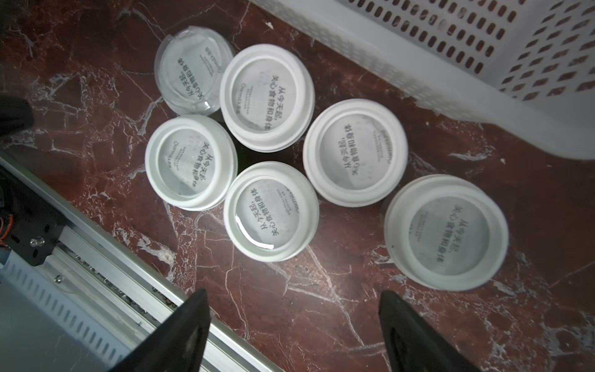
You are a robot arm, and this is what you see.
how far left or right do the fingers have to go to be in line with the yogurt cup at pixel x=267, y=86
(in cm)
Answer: 2.0 cm left
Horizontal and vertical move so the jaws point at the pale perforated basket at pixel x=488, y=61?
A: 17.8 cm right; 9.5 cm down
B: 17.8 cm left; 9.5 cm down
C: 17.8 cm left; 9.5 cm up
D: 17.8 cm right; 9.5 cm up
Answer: D
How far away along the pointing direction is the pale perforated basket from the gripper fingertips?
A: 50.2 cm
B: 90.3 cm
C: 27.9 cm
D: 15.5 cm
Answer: D
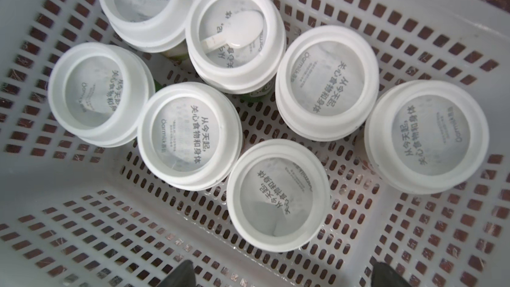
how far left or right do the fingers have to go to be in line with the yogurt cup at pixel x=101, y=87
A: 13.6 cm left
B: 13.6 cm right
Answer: A
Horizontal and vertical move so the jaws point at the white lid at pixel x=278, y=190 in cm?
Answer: 0.4 cm left; 0.4 cm up
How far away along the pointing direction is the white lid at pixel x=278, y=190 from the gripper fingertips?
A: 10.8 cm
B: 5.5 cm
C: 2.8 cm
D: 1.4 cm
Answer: B
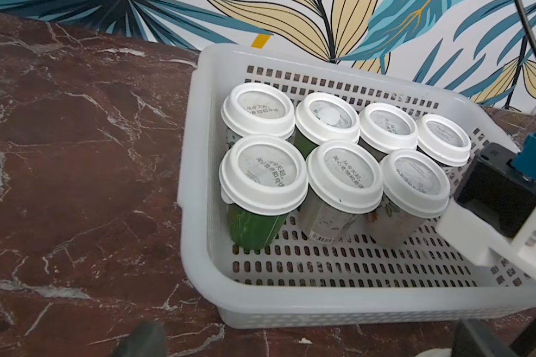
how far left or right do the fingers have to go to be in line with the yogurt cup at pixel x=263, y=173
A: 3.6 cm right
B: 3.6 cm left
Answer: B
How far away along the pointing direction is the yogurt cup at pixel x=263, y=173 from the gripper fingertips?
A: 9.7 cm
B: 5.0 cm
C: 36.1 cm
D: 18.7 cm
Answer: D
